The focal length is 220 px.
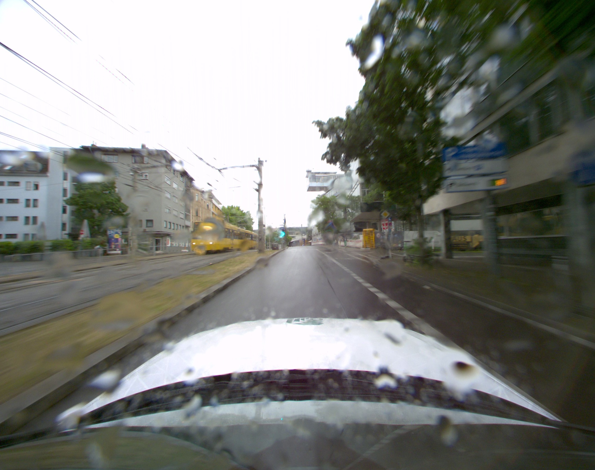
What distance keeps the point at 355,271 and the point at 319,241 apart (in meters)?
45.9

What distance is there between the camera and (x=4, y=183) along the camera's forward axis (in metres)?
35.5

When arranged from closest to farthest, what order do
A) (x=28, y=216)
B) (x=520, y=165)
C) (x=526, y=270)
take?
(x=526, y=270) → (x=520, y=165) → (x=28, y=216)

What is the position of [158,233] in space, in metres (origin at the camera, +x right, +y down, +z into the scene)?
(-24.17, -0.02, 37.46)

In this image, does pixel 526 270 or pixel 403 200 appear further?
pixel 403 200

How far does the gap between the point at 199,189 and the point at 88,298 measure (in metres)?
57.4

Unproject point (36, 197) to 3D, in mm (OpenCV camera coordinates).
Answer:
(-41427, -5530, 34724)

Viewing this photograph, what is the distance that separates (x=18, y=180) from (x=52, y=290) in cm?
4670

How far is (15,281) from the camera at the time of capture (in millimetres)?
8517

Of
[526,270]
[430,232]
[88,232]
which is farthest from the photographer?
[88,232]

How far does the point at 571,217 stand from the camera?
677cm

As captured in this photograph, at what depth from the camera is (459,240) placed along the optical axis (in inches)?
824

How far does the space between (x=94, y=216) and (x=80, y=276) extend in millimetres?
29424

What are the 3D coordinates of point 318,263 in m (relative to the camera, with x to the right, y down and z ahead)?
(0.93, 1.69, 12.64)

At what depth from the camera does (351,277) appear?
27.2 ft

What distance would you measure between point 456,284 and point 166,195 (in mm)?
45066

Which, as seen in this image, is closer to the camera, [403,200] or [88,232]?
[403,200]

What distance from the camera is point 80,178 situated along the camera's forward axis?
30.7 metres

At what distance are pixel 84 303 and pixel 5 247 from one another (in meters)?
34.4

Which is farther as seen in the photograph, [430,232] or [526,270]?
[430,232]

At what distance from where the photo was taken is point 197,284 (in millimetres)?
6632

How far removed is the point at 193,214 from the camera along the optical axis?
56212 millimetres

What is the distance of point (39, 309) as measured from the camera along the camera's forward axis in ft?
16.3
